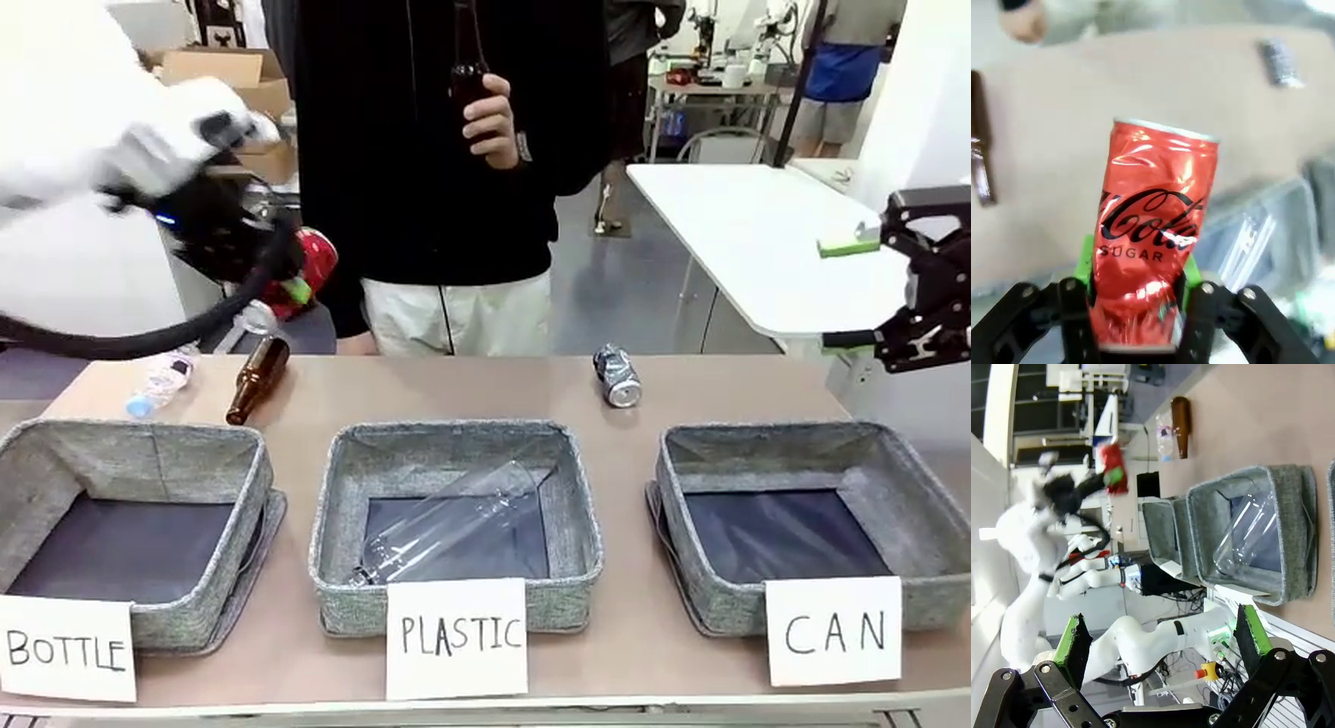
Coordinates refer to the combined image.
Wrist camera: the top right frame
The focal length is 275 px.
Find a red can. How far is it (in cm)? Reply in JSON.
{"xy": [1155, 227], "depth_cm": 11.3}
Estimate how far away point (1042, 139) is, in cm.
38.7
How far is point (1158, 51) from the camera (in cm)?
42.7
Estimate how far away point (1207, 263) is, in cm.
42.7
